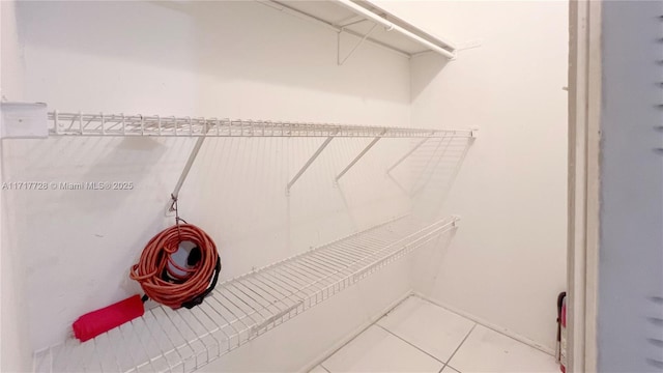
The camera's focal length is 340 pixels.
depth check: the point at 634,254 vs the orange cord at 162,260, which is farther the orange cord at 162,260
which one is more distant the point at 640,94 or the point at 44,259 the point at 44,259
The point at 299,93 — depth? 169.8 cm
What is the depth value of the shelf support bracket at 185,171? 121.2 cm
